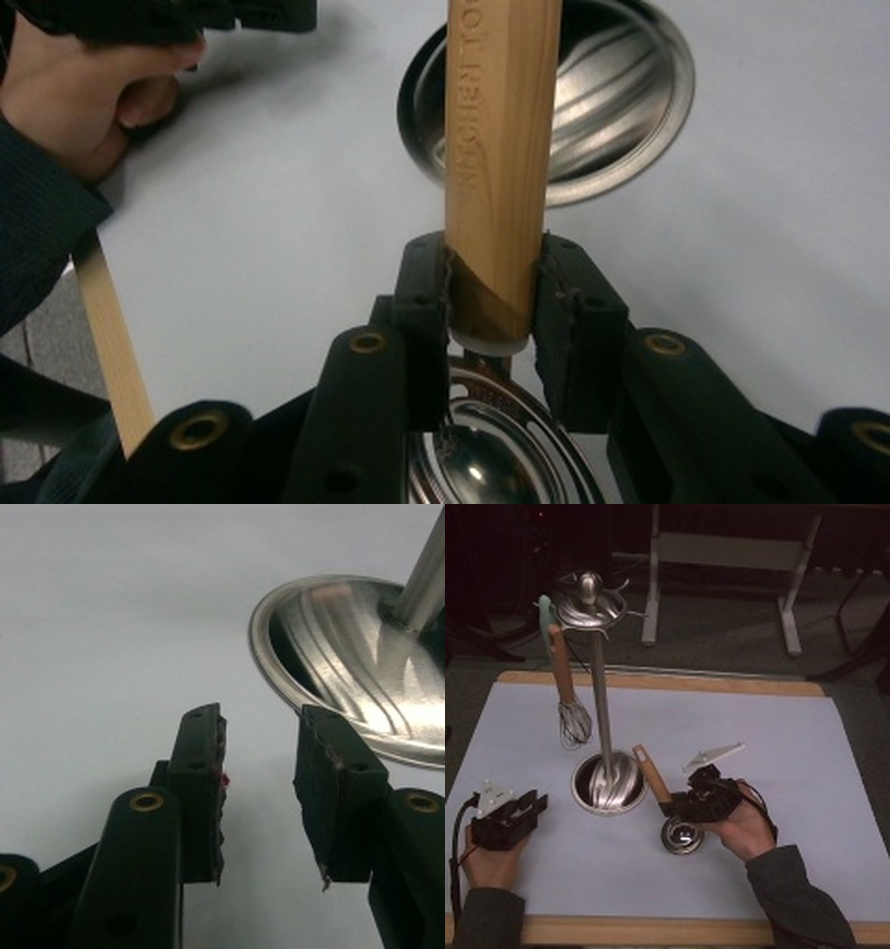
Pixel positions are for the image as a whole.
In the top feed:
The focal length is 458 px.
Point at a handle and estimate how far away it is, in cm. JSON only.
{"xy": [503, 135], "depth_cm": 8.8}
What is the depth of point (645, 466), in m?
0.064
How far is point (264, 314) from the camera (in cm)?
22.0
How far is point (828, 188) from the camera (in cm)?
18.0
